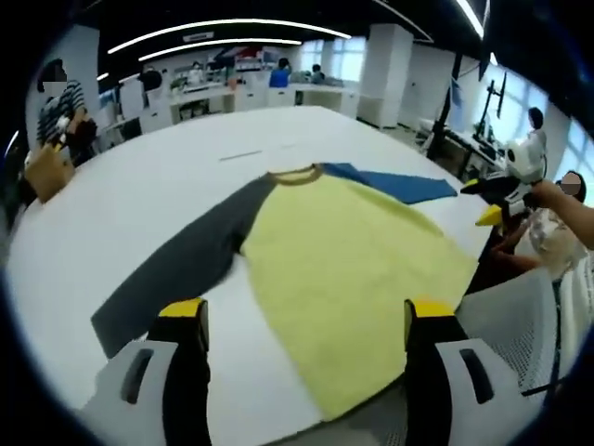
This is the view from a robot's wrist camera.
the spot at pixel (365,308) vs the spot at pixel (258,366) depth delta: 61 millimeters.
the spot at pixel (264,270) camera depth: 254 millimeters.
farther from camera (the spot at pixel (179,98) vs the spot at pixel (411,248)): The spot at pixel (179,98).
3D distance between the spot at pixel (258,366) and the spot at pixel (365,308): 147 millimeters.
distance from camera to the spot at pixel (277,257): 271 millimeters.
